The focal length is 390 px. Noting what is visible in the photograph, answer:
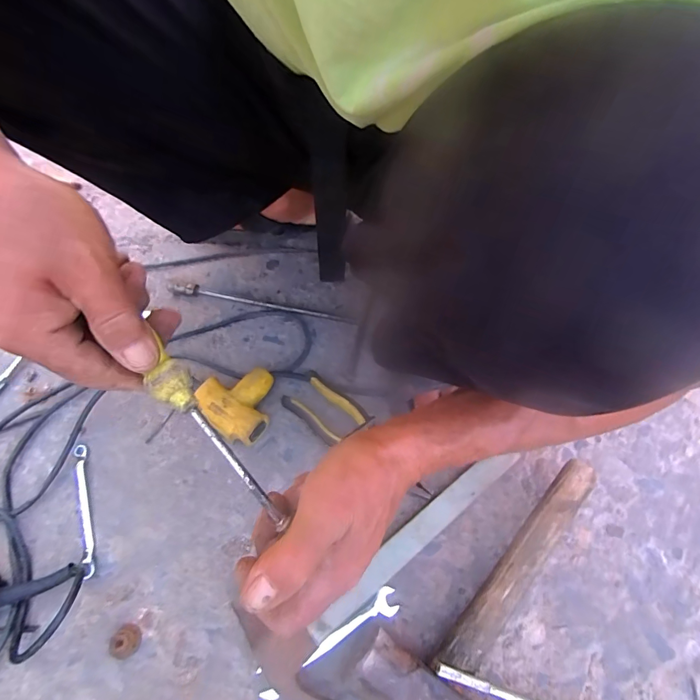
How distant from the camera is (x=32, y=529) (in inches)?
16.12

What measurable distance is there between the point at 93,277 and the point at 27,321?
0.04 meters

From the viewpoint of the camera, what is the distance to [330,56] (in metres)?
0.20

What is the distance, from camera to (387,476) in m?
0.24

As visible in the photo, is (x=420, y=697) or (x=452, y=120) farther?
(x=420, y=697)

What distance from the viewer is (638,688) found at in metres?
0.36

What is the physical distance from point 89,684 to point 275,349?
1.214 ft

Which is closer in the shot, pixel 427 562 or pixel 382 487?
pixel 382 487

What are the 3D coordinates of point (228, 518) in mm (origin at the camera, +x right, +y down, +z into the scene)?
(-132, 182, 428)

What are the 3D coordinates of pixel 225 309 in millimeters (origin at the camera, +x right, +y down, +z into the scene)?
(-174, -56, 552)

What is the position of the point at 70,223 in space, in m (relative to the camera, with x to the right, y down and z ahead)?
(-0.135, -0.061, 0.191)

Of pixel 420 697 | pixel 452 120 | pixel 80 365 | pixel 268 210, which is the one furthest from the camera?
pixel 268 210

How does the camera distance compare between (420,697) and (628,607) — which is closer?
(420,697)

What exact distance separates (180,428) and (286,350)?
15.9 cm

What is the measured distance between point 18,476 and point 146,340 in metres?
0.37

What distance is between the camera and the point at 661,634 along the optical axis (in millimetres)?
385

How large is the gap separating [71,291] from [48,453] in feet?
1.20

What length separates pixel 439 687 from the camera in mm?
317

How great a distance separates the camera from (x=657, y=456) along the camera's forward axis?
469 millimetres

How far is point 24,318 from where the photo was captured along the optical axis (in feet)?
0.61

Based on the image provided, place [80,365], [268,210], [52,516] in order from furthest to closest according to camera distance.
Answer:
1. [268,210]
2. [52,516]
3. [80,365]

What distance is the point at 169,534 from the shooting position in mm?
421

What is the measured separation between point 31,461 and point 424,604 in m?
0.46
